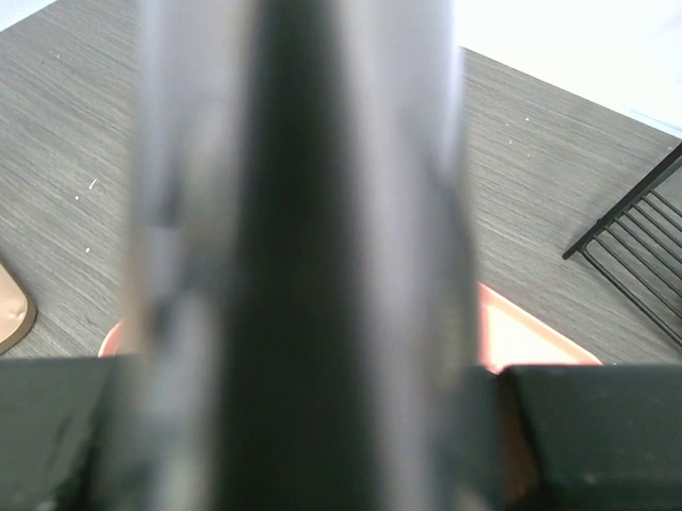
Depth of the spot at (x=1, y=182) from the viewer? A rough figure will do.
36 centimeters
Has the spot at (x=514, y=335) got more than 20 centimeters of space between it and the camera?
Yes
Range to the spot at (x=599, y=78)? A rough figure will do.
45 centimeters
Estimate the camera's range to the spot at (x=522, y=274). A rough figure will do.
33 centimeters
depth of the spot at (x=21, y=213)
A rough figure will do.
34 centimeters
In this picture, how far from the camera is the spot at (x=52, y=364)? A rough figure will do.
4 centimeters
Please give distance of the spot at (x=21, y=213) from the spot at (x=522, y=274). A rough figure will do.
41 centimeters
